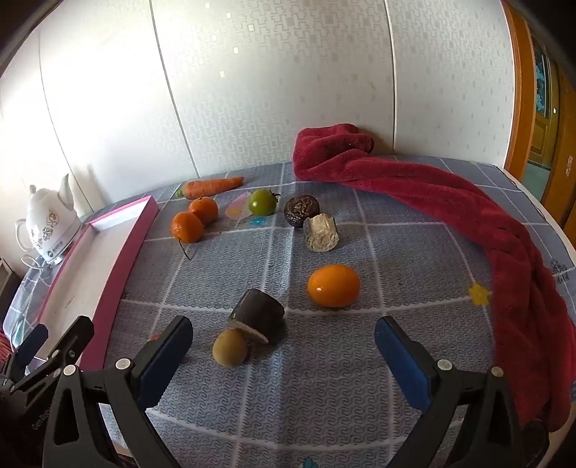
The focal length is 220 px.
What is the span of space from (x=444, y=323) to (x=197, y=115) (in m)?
0.46

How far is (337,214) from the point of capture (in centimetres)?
25.0

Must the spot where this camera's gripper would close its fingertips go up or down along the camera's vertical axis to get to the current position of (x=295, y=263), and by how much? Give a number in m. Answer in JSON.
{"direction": "up", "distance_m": 0.025}

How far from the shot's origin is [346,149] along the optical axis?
28.2 cm

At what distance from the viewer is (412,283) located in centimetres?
17.2

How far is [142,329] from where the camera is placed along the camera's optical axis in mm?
179

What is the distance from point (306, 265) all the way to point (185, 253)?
0.14 metres

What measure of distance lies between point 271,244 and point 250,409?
0.528 ft

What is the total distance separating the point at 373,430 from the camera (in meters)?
0.10

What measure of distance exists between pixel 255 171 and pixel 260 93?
14.3 cm

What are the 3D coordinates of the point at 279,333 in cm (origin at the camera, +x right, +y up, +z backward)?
(-0.3, -6.3, -16.2)

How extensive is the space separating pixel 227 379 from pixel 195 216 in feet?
0.60

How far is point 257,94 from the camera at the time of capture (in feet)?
0.99

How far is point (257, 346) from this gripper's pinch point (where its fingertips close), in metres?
0.05

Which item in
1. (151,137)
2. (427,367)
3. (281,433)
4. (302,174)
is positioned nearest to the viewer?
(427,367)

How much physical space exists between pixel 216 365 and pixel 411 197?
10.58 inches

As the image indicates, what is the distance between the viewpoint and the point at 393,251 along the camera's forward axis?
0.20 meters

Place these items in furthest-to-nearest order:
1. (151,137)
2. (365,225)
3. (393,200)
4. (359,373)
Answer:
(151,137) → (393,200) → (365,225) → (359,373)

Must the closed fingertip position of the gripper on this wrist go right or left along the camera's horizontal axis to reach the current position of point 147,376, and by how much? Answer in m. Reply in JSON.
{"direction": "left", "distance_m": 0.050}

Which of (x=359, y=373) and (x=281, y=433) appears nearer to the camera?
(x=281, y=433)

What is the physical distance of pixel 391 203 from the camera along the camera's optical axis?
0.25 meters

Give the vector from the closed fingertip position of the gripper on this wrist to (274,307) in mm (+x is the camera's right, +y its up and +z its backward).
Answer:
(-7, -2, -19)

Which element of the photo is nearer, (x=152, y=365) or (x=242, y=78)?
(x=152, y=365)

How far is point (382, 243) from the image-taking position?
21.0 cm

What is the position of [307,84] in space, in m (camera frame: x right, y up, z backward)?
(0.039, 0.275, -0.288)

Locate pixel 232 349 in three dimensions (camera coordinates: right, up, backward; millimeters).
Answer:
(-35, -67, -138)
